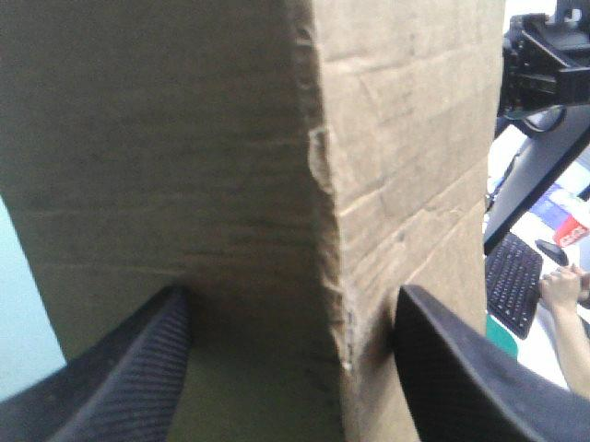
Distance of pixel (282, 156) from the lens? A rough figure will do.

4 inches

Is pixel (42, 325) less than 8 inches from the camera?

no

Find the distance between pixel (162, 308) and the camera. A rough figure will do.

4 inches

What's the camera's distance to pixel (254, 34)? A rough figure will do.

3 inches

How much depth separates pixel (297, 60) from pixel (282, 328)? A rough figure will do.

1 inch

